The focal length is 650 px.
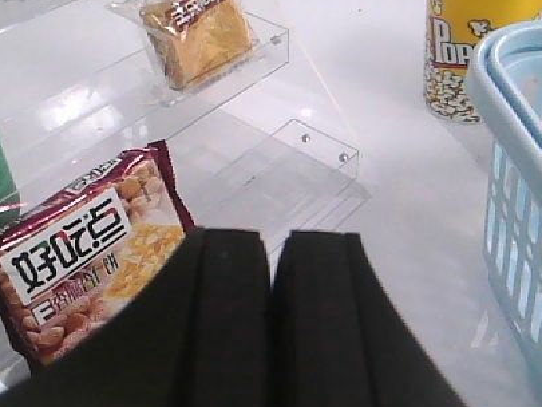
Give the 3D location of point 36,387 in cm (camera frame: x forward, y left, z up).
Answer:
(7.3, 2.5, -1.9)

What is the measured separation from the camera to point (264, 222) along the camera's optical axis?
566 millimetres

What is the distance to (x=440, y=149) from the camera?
627 millimetres

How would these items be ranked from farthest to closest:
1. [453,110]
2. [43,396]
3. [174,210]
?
[453,110], [174,210], [43,396]

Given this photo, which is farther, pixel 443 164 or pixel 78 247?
pixel 443 164

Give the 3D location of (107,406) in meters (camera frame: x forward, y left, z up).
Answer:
(0.071, 0.017, -0.021)

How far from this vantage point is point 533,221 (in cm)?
39.9

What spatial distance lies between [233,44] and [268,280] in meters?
0.450

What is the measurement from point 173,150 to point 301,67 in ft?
0.636

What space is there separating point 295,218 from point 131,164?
18.2 centimetres

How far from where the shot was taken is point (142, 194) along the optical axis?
43.6 cm

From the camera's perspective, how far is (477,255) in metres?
0.532

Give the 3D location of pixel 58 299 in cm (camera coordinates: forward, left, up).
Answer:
(40.7, 12.8, -5.7)

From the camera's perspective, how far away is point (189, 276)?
9.9 centimetres

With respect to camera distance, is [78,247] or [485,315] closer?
[78,247]

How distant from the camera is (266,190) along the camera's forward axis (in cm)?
59.4

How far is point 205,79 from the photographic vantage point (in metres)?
0.511

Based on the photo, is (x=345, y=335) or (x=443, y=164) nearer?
(x=345, y=335)

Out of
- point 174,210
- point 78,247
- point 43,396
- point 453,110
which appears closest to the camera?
point 43,396

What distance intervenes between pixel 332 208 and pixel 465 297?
5.28 inches

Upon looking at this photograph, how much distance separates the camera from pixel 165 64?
502 millimetres

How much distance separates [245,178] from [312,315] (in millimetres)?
518

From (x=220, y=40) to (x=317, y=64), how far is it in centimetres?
24.6
